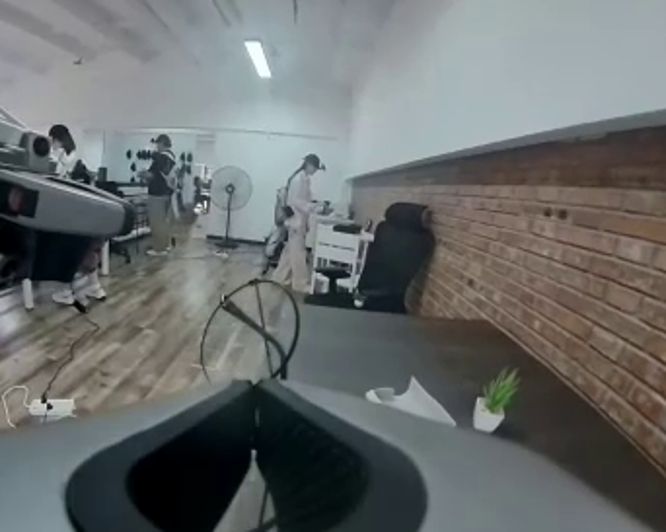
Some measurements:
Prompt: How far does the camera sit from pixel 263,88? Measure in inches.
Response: Approx. 170.1 in.

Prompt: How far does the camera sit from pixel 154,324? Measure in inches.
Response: Approx. 82.6 in.

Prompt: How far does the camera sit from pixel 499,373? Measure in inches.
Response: Approx. 31.7 in.

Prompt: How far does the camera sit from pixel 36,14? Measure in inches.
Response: Approx. 64.9 in.

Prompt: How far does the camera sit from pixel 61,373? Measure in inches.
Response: Approx. 48.5 in.

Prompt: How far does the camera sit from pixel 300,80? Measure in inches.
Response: Approx. 173.3 in.

